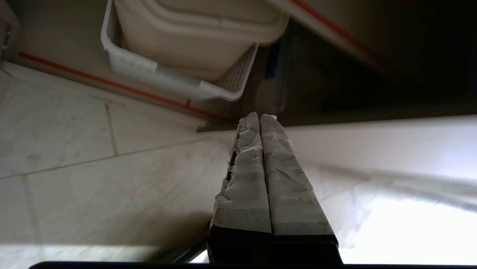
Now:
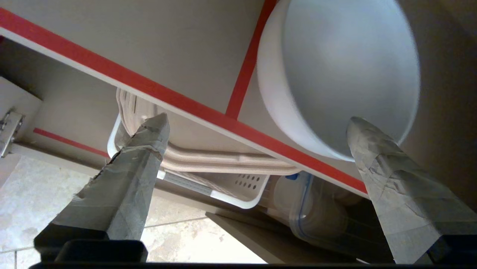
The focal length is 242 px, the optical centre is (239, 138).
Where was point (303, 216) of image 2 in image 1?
[282, 107]
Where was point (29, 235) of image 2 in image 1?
[36, 162]
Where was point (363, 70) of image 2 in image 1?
out of view
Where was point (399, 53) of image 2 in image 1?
out of view
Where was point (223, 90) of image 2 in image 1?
out of view
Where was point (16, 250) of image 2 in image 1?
[26, 175]
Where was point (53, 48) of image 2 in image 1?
out of view
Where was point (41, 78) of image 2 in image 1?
[15, 0]
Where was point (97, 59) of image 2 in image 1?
out of view
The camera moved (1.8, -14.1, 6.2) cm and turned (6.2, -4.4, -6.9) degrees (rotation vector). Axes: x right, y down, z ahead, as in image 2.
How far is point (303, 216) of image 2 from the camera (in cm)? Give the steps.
Same point in image 1: (282, 107)
Lens distortion: small
With the camera's turn undone = (282, 107) rotated by (-6.2, 4.4, 6.9) degrees = (303, 140)
Shift in y = 140 − 216 = -76 px
Pixels from centre = 140 − 138 = 2 px
Depth = (focal length × move down − pixels from centre × move ahead) / shift = (242 × (-14.1) − 2 × 6.2) / (-76) = (-3412.2 − 12.4) / (-76) = -3424.6 / (-76) = 45.1 cm
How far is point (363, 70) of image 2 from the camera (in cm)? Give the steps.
Same point in image 1: out of view, so can't triangulate
Depth ≈ 17.4 cm
